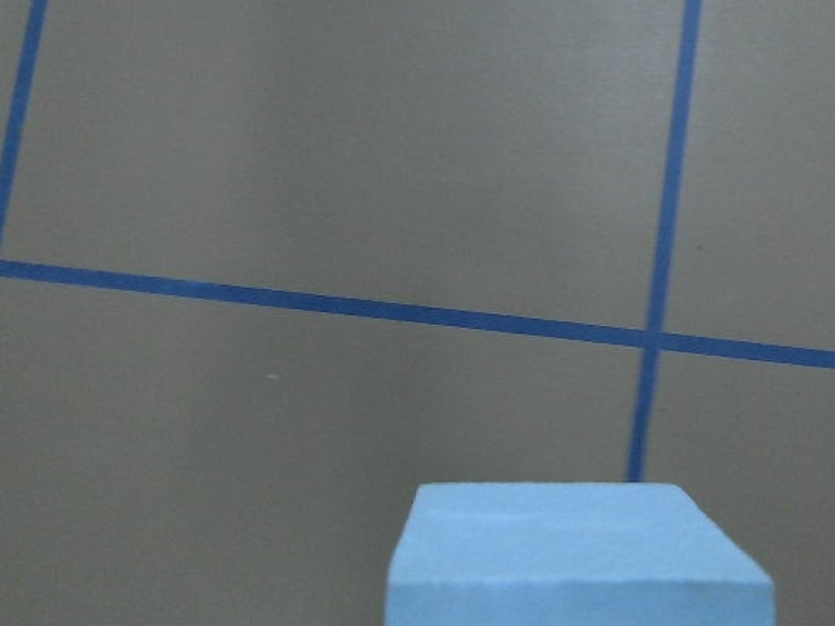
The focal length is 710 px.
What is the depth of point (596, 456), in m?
0.402
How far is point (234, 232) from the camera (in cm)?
41.7
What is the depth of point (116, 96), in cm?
42.6
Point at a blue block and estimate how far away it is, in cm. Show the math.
Position in the image: (517, 566)
Endpoints: (390, 568), (760, 568)
Size in pixels = 760 − 390 = 370 px
Actual size ≈ 5.6 cm
Distance from the camera = focal length × actual size / size in pixels = 710 × 5.6 / 370 = 10.7 cm
